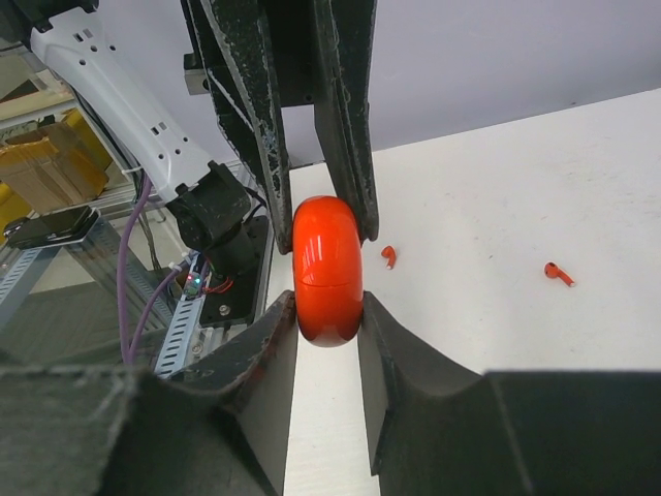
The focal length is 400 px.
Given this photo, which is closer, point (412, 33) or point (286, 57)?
point (286, 57)

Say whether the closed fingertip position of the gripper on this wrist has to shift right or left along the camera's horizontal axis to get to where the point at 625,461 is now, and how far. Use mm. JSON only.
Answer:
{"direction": "right", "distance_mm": 24}

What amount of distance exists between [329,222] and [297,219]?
0.011 m

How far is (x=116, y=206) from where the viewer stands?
2.601ft

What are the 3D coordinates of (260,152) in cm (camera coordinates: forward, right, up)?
(12.4, -2.2, 3.0)

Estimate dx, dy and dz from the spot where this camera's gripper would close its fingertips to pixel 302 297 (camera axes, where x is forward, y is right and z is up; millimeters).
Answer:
(-33, -7, 4)

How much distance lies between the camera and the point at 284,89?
169 mm

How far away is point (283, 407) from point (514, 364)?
0.327 metres

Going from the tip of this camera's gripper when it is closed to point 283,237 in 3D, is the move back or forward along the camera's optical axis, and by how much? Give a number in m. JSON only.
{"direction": "back", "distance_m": 0.020}

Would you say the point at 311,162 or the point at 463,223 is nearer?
the point at 463,223

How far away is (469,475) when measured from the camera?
39 mm

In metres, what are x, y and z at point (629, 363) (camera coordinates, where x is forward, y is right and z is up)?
(0.339, 0.254, -0.096)

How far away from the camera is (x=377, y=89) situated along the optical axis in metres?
0.708

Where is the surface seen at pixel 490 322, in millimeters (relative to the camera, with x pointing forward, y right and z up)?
(399, 158, -72)

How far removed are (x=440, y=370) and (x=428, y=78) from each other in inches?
28.06

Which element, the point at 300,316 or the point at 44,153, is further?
the point at 44,153

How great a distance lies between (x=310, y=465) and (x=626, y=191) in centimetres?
47.4

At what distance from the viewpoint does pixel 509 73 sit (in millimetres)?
690

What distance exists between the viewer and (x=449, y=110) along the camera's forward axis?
735 millimetres

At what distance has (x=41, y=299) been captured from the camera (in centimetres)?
115.8

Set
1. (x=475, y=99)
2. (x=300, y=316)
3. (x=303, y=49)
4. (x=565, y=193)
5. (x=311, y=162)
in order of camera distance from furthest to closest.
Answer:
(x=311, y=162)
(x=475, y=99)
(x=565, y=193)
(x=303, y=49)
(x=300, y=316)

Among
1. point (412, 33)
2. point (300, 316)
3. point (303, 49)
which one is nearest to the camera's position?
point (300, 316)

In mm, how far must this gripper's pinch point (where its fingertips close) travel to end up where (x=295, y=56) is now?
96

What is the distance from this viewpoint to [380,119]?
74.8cm

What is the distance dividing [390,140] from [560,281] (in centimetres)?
45.5

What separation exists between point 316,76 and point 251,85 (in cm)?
4.2

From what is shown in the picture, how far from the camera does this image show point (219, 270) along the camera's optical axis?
20.70 inches
